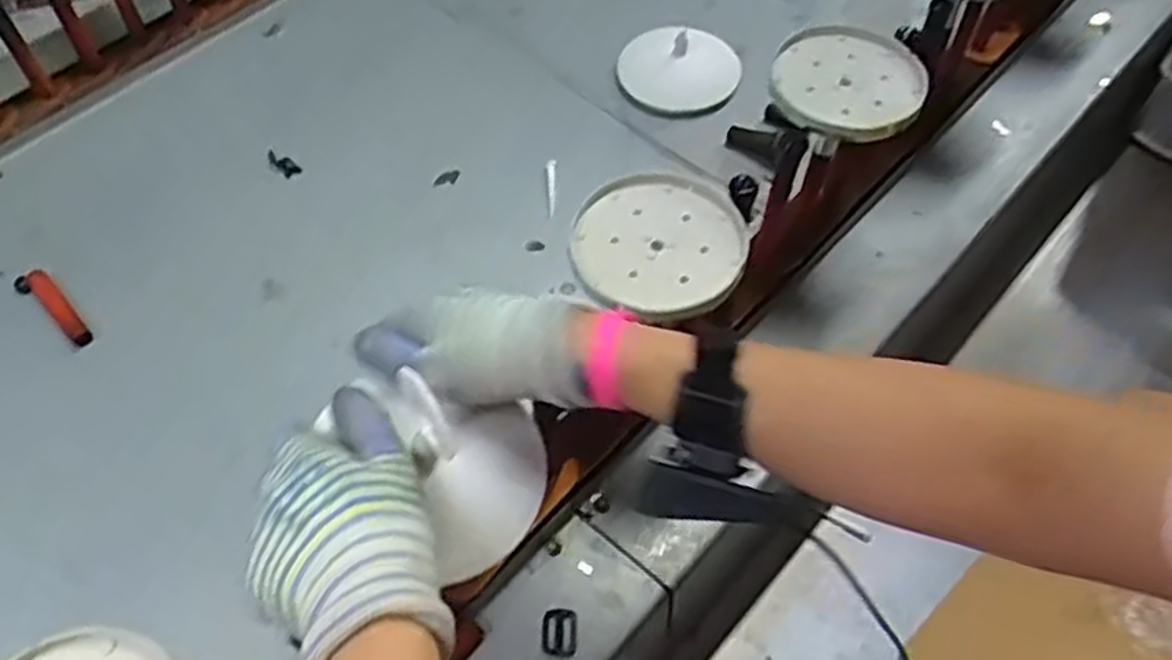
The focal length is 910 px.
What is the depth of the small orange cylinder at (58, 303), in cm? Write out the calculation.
Endpoints: (21, 275), (92, 341)
Real size: about 8.3 cm
Size in the image = sqrt((92 - 21)^2 + (341 - 275)^2) = 97 px
Distance = focal length * real size / size in the image = 910 * 8.3 / 97 = 77.9 cm
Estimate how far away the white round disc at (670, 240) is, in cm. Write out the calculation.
Endpoints: (568, 249), (749, 249)
Real size: about 11.6 cm
Size in the image = 749 - 568 = 181 px
Distance = focal length * real size / size in the image = 910 * 11.6 / 181 = 58.3 cm
